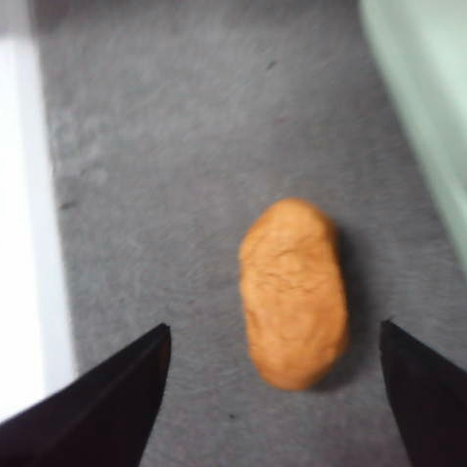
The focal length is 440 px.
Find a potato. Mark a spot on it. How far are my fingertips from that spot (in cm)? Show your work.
Where the fingertips would meet: pixel (277, 337), depth: about 12.3 cm
Potato: pixel (293, 293), depth: about 20.4 cm
Ahead = object depth - fingertip depth = 20.4 - 12.3 = 8.1 cm
Right of the fingertips: about 0.8 cm
Down from the fingertips: about -0.1 cm
Distance = sqrt(ahead^2 + right^2 + down^2) = sqrt(8.1^2 + 0.8^2 + (-0.1)^2) = 8.1 cm
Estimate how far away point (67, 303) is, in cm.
24.9
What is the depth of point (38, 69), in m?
0.304
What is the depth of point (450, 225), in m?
0.211
